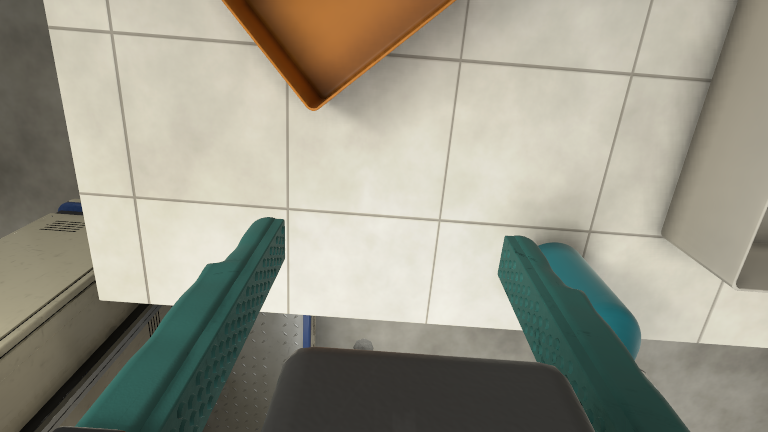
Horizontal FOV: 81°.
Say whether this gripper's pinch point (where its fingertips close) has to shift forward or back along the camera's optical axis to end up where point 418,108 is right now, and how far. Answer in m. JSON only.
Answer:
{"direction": "forward", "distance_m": 0.421}

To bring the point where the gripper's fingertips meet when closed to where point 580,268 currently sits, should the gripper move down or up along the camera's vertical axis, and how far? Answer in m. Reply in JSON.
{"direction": "down", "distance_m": 0.056}

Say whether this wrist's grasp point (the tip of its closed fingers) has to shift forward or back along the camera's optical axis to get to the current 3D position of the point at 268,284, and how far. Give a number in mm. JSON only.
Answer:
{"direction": "back", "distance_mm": 24}

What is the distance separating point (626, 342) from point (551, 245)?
190 mm

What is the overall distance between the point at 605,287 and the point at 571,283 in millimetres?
40

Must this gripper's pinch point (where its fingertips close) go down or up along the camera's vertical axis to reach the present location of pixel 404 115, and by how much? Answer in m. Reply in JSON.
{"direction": "up", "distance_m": 0.145}

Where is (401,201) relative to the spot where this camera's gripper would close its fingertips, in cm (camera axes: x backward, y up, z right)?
(-47.0, 3.2, 2.1)

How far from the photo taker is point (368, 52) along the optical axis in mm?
562

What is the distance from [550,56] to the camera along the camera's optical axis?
0.56 metres

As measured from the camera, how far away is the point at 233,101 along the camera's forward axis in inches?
23.20

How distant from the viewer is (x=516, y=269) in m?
0.15

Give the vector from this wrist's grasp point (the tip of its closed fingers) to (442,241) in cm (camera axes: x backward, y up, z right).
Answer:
(-49.2, -2.6, 8.3)

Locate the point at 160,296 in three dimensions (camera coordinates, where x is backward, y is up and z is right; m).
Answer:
(-0.702, -0.127, -0.351)

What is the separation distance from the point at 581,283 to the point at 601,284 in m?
0.03

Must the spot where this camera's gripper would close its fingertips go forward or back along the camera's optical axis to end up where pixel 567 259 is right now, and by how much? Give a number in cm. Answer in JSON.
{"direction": "forward", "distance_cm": 43.2}

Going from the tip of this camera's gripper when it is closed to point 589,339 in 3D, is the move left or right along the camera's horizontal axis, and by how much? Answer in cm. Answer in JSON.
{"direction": "right", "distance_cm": 4.6}

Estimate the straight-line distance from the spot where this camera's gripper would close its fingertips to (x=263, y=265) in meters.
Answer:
0.05

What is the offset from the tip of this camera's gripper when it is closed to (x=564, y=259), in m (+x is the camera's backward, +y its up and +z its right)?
(-0.433, -0.047, 0.239)

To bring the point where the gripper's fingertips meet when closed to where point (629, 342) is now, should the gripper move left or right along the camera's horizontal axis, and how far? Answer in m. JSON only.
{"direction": "right", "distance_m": 0.261}

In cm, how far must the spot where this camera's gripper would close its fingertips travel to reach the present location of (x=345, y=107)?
45.3
